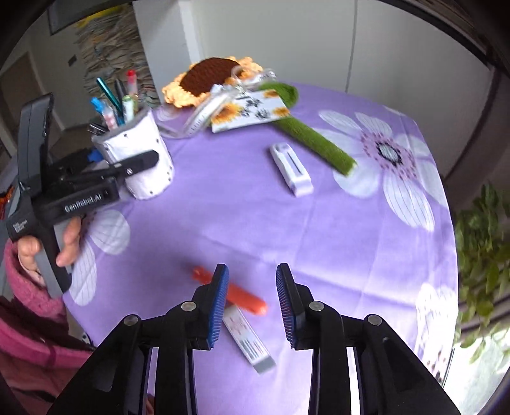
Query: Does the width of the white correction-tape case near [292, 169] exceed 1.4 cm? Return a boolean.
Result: True
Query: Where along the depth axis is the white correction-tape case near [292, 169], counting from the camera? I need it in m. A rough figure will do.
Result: 0.20
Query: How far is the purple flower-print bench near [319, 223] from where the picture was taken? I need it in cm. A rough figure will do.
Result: 18
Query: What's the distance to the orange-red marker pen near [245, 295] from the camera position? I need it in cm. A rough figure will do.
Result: 14
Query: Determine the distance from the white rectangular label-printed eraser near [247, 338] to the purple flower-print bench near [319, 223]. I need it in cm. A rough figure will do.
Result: 12
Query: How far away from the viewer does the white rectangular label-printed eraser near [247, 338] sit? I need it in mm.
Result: 123
